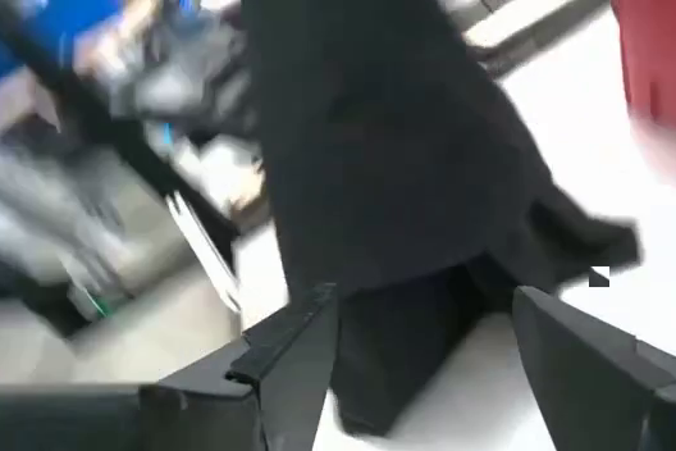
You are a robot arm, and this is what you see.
From the wrist camera view, how far is the black cloth at (407, 109) from the fingertips? [cm] Leave out the unit.
Answer: 9.6
